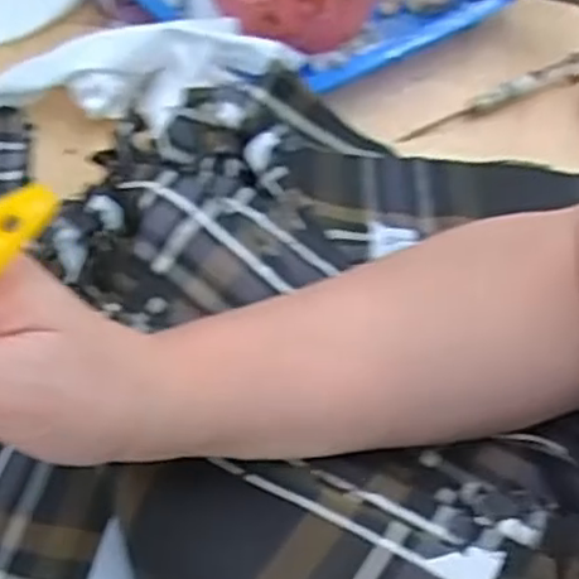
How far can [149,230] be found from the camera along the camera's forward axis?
361mm

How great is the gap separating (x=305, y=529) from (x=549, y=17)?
41.1cm

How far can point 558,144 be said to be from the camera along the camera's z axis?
0.517 m

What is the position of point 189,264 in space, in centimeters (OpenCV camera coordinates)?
(-4.3, -1.0, 35.2)

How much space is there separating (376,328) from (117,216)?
166 millimetres

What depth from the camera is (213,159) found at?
45.1cm

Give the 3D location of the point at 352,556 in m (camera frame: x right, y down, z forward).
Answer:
(0.021, 0.091, 0.281)

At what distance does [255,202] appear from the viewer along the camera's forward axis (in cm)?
39.7

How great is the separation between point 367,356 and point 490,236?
79 mm

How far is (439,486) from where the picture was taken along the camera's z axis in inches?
12.62

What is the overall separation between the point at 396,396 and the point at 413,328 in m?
0.025

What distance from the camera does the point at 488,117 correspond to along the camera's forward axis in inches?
21.00

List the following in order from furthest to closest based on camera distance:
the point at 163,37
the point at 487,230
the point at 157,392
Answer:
the point at 163,37, the point at 487,230, the point at 157,392

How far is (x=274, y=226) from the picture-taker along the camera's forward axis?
0.393 metres

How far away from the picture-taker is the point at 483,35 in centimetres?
57.5

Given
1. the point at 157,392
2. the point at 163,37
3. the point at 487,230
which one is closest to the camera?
the point at 157,392

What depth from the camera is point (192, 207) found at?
1.173 feet

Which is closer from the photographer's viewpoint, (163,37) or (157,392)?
(157,392)

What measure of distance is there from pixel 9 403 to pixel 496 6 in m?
0.454

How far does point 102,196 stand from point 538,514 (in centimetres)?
25.1

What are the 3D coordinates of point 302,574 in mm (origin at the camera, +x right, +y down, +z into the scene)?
(4, 97, 277)
